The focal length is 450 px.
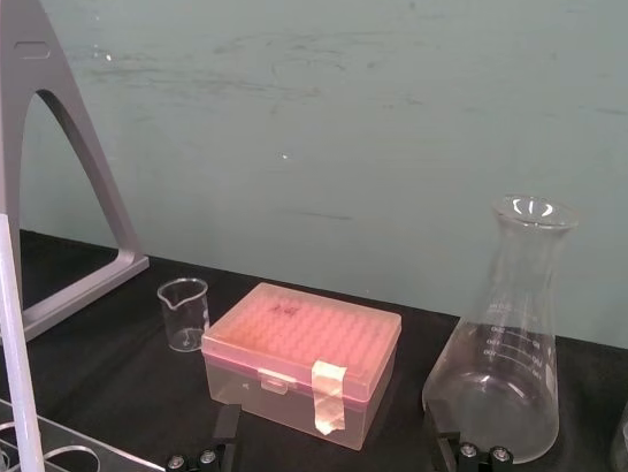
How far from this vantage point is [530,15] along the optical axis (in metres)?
0.528

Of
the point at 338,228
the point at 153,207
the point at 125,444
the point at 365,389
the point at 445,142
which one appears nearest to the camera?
the point at 365,389

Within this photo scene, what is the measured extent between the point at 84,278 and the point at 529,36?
1.861 feet

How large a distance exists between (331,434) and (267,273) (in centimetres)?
54.1

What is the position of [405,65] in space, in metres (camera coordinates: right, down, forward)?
(0.117, -0.219, 0.594)

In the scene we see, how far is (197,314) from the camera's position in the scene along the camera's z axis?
1.156 feet

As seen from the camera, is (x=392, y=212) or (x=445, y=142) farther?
(x=392, y=212)

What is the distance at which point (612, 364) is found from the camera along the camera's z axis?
0.352 meters

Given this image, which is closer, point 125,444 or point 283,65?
point 125,444

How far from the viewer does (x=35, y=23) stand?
13.31 inches

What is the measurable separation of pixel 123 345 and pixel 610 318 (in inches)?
24.54

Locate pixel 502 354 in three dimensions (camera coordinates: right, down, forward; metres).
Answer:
(0.115, 0.073, 0.275)

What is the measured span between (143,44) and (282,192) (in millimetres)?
316

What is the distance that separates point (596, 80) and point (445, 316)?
34.4cm

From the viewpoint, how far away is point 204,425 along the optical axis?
0.292 metres

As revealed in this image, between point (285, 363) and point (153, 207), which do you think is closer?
point (285, 363)

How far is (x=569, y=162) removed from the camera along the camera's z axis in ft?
1.868

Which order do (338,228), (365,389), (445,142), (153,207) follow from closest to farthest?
(365,389), (445,142), (338,228), (153,207)

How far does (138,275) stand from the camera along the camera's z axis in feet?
1.556

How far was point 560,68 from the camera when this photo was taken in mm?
537

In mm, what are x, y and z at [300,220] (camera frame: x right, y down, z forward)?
(-22, -25, 738)

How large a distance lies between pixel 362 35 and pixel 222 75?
0.220 m

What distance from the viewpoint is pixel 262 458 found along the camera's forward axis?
268 millimetres
